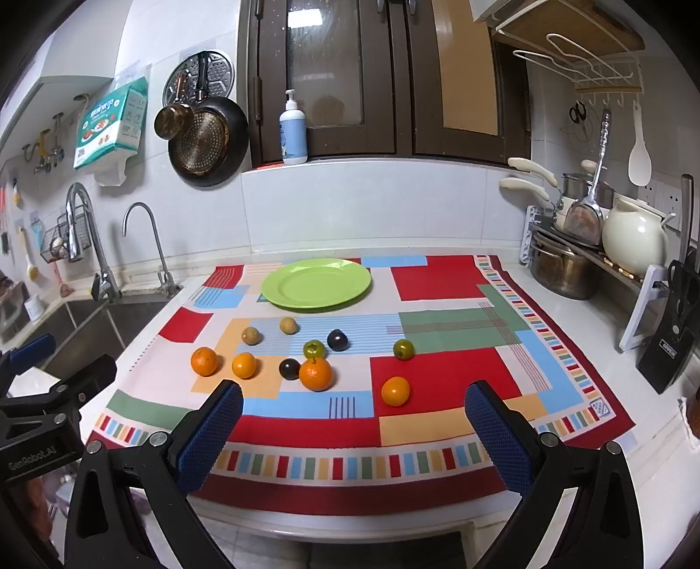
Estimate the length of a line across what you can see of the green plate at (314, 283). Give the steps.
Real size ≈ 21.6 cm
Edge pixels: (261, 288), (370, 279)
Size in the image = √((370 − 261)² + (288 − 279)²) = 109 px
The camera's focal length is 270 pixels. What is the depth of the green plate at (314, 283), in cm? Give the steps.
Distance = focal length × real size / size in the image = 270 × 21.6 / 109 = 53.5 cm
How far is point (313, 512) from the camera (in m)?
0.17
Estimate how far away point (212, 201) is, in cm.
56.6
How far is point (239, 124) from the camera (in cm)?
45.5
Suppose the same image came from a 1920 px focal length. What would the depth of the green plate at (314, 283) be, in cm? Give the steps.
Distance = focal length × real size / size in the image = 1920 × 21.6 / 109 = 380.5 cm
